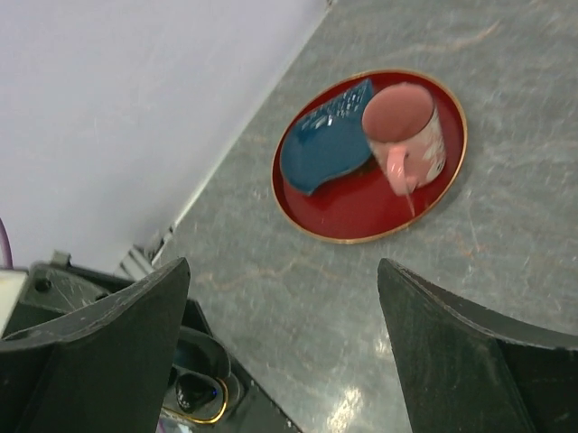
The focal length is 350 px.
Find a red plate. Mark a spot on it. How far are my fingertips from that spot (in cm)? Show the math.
Where the fingertips would meet: at (282, 266), depth ≈ 14.9 cm
Red plate: at (356, 207), depth ≈ 52.3 cm
Ahead = object depth - fingertip depth = 52.3 - 14.9 = 37.4 cm
Right of the fingertips ≈ 10.4 cm
Down from the fingertips ≈ -3.5 cm
Distance = √(ahead² + right² + down²) = √(37.4² + 10.4² + (-3.5)²) = 39.0 cm
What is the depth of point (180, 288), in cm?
13.7
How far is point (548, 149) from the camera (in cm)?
43.0
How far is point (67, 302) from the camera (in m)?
0.197
